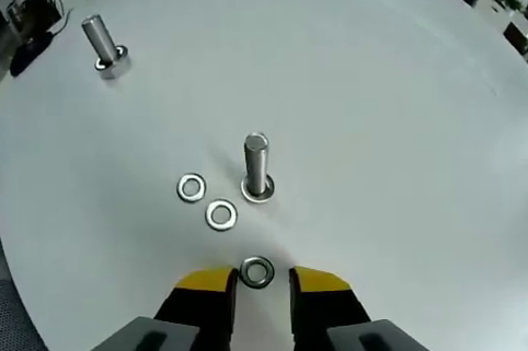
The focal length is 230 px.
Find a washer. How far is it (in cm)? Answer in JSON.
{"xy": [220, 203], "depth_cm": 13.8}
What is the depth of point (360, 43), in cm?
20.0
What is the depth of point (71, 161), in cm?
15.0
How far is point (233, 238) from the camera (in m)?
0.130
